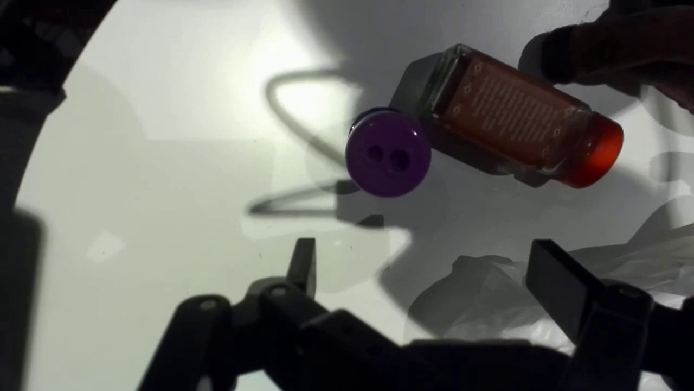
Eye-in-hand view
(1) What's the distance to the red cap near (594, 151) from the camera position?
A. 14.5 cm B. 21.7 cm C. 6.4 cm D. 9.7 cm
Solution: B
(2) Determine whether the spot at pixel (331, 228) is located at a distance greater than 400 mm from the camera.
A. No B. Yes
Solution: A
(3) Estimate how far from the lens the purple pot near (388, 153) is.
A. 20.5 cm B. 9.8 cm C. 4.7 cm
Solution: A
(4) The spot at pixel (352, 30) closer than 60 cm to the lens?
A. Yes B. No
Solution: A
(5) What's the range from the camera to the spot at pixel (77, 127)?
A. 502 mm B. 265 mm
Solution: B
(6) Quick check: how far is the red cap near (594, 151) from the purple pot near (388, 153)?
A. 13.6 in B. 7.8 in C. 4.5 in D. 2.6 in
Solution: C
